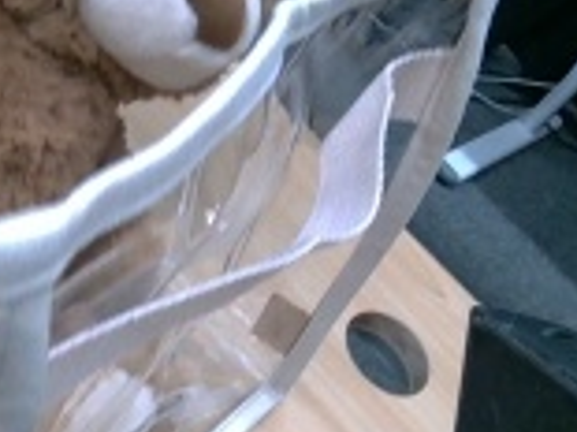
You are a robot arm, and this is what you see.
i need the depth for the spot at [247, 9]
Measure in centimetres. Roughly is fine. 25 cm
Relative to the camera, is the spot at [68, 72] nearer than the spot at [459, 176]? yes
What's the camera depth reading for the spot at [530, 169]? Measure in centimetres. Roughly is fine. 196 cm
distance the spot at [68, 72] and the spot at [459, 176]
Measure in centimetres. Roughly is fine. 161 cm
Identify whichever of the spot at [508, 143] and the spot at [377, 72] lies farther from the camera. the spot at [508, 143]
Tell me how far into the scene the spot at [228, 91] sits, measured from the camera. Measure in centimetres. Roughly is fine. 14 cm
